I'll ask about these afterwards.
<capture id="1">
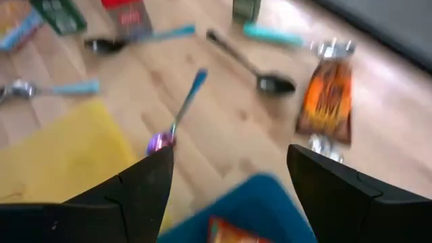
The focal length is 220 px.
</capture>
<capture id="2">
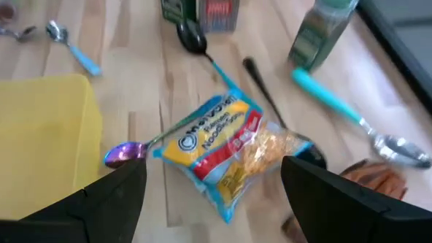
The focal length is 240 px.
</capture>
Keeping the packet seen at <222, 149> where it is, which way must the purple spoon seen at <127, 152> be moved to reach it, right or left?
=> Right
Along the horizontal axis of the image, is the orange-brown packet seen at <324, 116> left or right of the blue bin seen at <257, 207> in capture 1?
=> Right
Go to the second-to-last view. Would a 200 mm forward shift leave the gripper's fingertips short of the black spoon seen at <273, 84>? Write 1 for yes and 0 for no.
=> 1
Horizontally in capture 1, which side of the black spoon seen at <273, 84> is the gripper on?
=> Left
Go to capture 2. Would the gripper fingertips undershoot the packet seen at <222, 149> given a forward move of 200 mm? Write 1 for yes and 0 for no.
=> 0
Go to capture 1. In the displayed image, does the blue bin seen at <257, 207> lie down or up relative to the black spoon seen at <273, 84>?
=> Down
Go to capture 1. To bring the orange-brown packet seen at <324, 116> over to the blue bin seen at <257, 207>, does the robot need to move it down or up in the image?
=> Down
